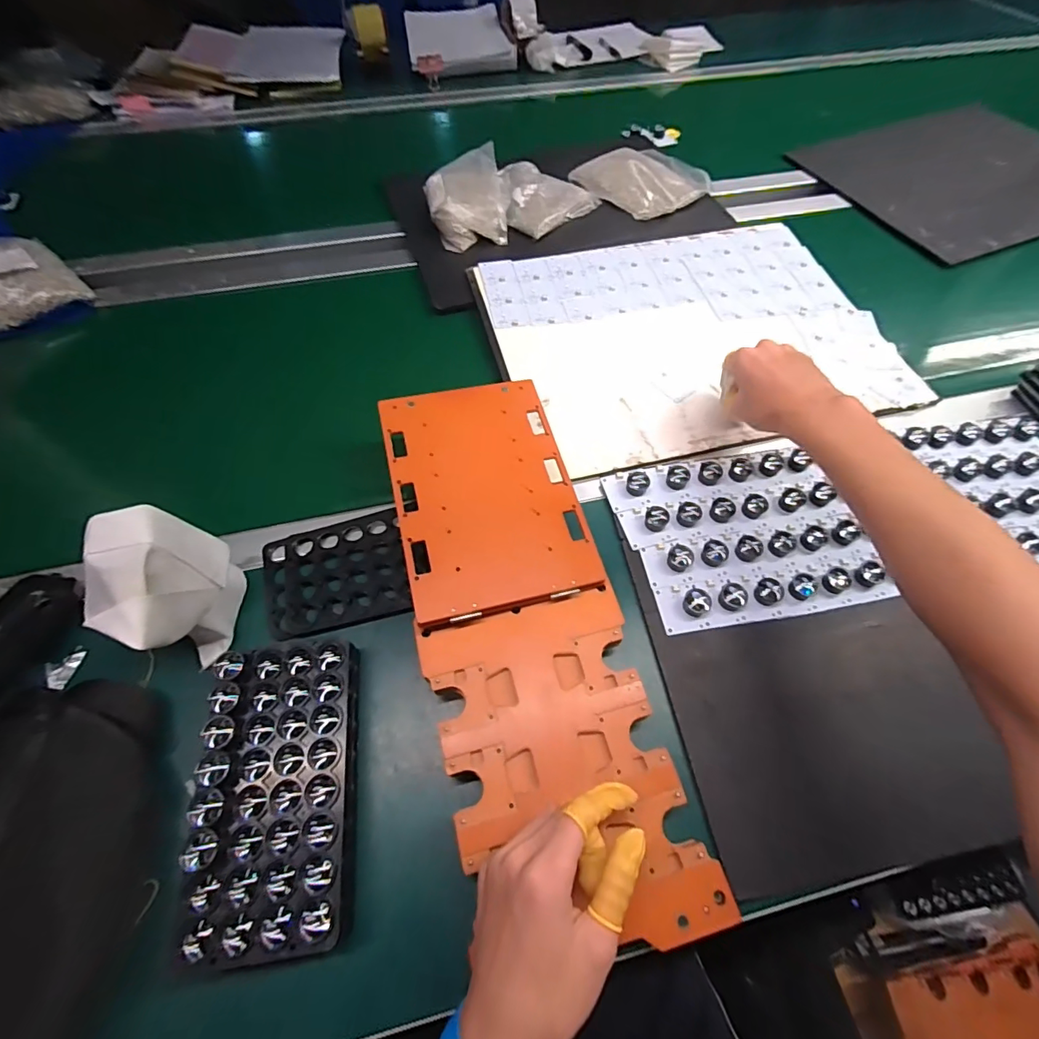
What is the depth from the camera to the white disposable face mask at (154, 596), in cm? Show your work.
Opposite edges: (83, 585), (247, 585)
Real size across the view ≈ 13.1 cm
Size in the image = 247 − 83 = 164 px
Focal length ≈ 490 px
Depth = focal length × real size / size in the image = 490 × 13.1 / 164 = 39.1 cm
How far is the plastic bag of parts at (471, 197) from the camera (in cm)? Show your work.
Opposite edges: (473, 150), (501, 245)
Real size across the view ≈ 14.9 cm
Size in the image = √((501 − 473)² + (245 − 150)²) = 99 px
Depth = focal length × real size / size in the image = 490 × 14.9 / 99 = 73.7 cm
